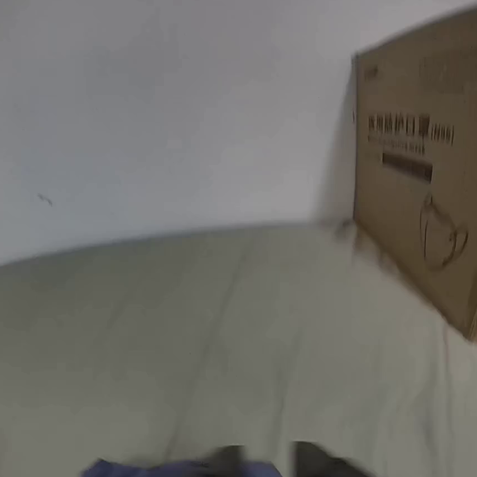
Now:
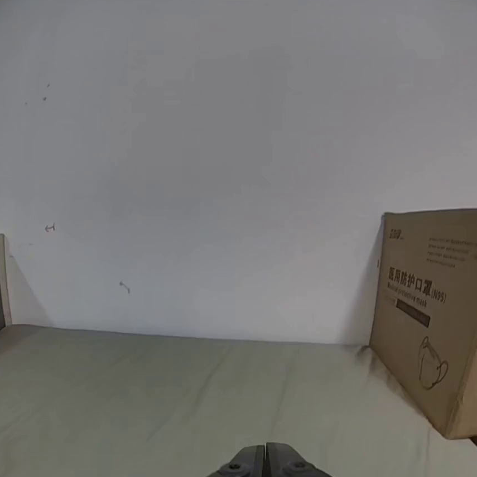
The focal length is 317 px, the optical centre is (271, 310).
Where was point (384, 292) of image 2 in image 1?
[365, 148]
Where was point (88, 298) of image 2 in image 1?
[13, 225]
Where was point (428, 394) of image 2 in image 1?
[438, 276]
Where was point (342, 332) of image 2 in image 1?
[315, 207]
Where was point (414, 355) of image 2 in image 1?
[414, 223]
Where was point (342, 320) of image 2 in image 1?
[316, 191]
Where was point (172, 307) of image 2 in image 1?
[102, 209]
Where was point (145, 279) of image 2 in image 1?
[66, 184]
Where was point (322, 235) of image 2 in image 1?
[274, 86]
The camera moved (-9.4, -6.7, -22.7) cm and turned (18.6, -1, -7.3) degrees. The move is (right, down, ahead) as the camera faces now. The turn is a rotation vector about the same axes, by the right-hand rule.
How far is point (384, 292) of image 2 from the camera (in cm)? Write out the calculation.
Match in image 1: (365, 148)
Lens distortion: too large to triangulate
Depth ≈ 104.6 cm
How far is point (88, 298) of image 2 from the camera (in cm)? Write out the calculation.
Match in image 1: (13, 225)
Lens distortion: too large to triangulate
Depth ≈ 108.4 cm
